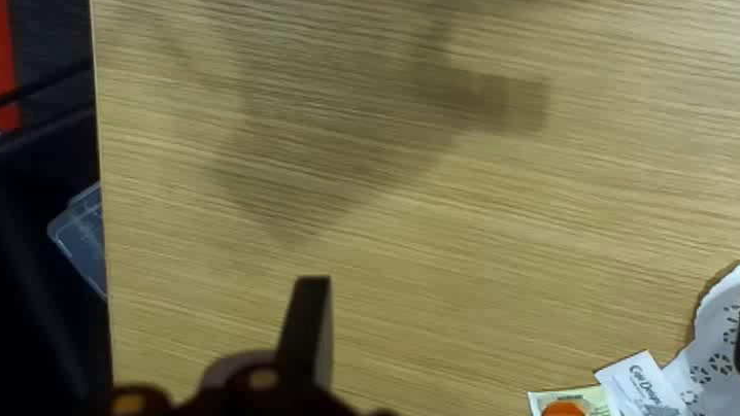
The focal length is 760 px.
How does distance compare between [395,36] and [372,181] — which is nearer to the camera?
[395,36]

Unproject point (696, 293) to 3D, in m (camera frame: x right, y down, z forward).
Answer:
(0.196, 0.052, 0.449)

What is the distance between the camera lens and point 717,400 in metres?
0.468

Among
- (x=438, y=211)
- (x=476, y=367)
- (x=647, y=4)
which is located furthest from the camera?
(x=476, y=367)

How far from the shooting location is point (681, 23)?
1.302ft

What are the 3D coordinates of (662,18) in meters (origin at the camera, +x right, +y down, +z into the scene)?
(0.155, -0.101, 0.399)

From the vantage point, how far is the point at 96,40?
50.7 cm

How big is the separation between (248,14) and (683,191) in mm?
279

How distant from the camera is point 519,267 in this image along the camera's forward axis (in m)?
0.476

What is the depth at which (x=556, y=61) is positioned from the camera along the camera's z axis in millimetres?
423

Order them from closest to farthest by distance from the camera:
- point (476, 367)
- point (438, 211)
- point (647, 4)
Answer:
point (647, 4), point (438, 211), point (476, 367)

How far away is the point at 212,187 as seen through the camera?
1.719 feet

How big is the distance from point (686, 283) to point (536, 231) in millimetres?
94

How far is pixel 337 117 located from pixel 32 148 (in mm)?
567

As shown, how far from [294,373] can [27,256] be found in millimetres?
942

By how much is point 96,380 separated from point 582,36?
81.8 cm

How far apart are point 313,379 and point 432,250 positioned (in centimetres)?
37.3

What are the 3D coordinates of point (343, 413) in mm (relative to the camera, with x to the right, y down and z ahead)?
(-4, 29, 106)

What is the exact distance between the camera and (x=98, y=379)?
99.7 centimetres

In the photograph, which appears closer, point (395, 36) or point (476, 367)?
point (395, 36)

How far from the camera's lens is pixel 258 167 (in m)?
0.507

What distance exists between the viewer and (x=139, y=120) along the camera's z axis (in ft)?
1.708

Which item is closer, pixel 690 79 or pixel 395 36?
pixel 690 79
